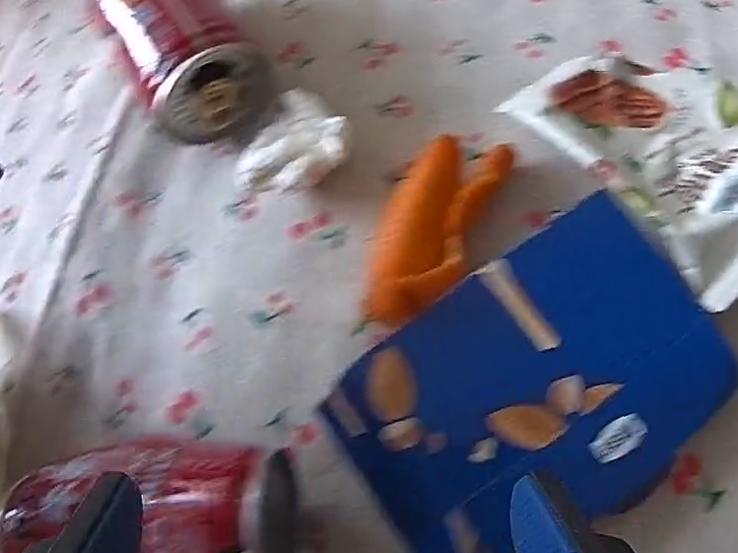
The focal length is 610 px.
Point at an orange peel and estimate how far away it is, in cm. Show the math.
Pixel: (429, 220)
Edges: (381, 210), (467, 244)
Span in the image = √((467 − 381)² + (244 − 210)²) = 92 px
Physical span ≈ 2.8 cm
Depth = focal length × physical span ÷ span in the image = 610 × 2.8 ÷ 92 = 18.6 cm
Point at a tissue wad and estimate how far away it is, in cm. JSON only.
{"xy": [296, 141], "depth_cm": 19.5}
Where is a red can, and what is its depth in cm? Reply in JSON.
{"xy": [167, 520], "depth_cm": 13.3}
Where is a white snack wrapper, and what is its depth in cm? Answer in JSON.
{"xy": [685, 151], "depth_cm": 16.8}
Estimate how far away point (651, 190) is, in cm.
15.9
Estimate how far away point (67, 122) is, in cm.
25.5
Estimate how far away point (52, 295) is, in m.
0.223
